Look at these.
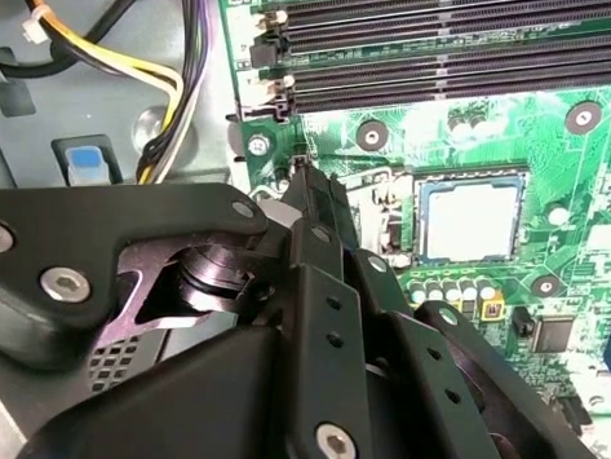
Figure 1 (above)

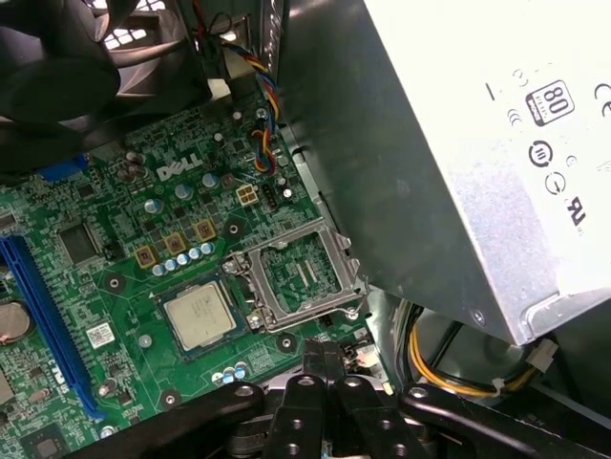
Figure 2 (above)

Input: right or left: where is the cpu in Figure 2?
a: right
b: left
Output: b
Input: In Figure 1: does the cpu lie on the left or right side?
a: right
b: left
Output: a
